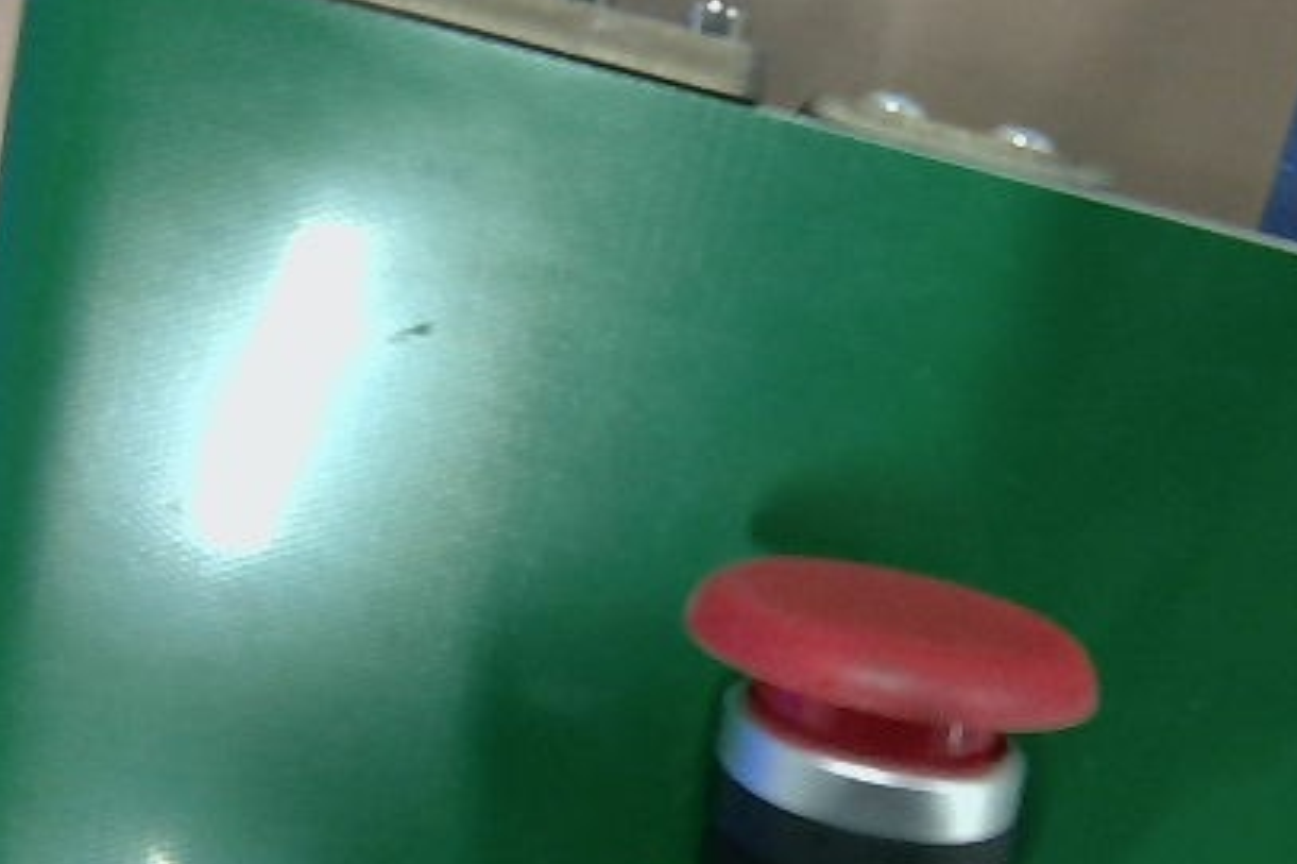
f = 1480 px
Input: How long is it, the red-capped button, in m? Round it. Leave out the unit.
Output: 0.04
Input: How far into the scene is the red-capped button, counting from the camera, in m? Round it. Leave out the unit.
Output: 0.14
